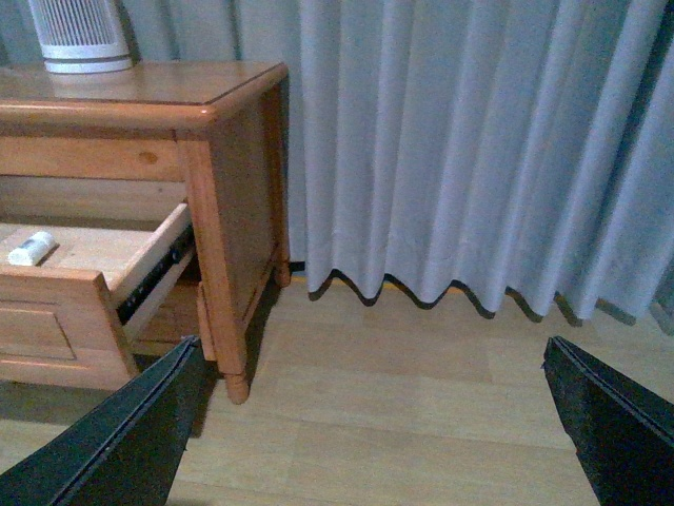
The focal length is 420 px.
> Does the spot at pixel (332, 66) lie farther from the camera than the spot at pixel (135, 313)?
Yes
> Range to the spot at pixel (278, 90)? (Unit: centimetres) No need to be exact.
77 cm
> Distance, the spot at pixel (112, 302) to the spot at pixel (618, 268)? (Unit: centimetres) No need to be exact.
94 cm
> Please determine how far apart the spot at pixel (361, 151) and the spot at pixel (278, 90) are. (Unit: centimetres) No need to be exact.
19 cm
> What's the 3D distance the spot at pixel (135, 313) to the spot at pixel (81, 260)? (Unit: centimetres) No need to be exact.
17 cm
> which one is more distant the spot at pixel (81, 260) or the spot at pixel (361, 151)
The spot at pixel (361, 151)
> Could you estimate how far the spot at pixel (618, 268) is from the camera? (Unit: centimetres) No need to be exact.
88 cm
